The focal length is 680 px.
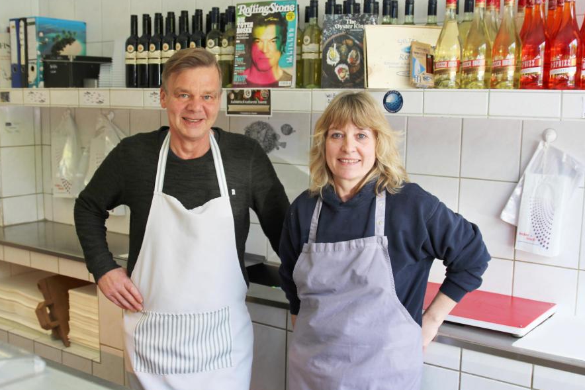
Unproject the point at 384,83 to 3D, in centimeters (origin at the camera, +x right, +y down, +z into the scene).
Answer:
(27, -33, 200)

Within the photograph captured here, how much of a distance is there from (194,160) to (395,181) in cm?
59

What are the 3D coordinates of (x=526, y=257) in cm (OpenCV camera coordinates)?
(75, 20, 217)

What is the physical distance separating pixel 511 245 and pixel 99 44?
6.92 ft

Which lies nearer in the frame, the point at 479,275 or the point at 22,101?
the point at 479,275

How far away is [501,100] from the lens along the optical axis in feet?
5.86

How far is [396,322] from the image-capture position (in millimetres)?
1578

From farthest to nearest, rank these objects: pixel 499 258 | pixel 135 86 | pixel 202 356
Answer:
pixel 135 86, pixel 499 258, pixel 202 356

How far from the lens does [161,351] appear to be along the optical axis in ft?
6.20

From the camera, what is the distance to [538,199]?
2.10 m

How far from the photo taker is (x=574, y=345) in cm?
181

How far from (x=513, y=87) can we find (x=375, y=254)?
2.21ft

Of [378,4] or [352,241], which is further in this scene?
[378,4]

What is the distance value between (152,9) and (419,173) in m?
1.44

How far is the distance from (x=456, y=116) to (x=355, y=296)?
0.61 m

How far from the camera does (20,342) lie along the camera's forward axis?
10.3 feet

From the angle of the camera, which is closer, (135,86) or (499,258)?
(499,258)

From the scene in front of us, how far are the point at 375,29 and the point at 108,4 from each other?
163 cm

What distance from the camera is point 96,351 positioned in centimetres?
290

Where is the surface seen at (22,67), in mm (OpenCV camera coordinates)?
(-1231, -580, 3106)

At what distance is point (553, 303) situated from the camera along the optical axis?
2.12m

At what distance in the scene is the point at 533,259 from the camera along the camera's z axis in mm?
2154

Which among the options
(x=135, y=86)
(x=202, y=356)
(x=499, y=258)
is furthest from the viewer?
(x=135, y=86)
